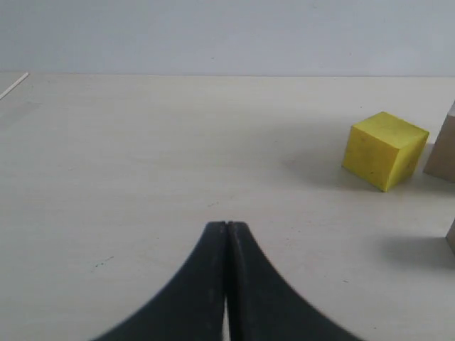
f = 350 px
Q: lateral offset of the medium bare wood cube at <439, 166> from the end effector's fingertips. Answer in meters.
0.252m to the right
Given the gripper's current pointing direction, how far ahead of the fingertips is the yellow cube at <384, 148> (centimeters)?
about 25.3cm
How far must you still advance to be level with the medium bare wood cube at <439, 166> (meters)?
about 0.289m
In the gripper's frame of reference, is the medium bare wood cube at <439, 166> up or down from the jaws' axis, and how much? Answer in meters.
0.089m down
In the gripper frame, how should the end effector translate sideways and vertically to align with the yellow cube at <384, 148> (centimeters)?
16.7cm to the right; 5.4cm down
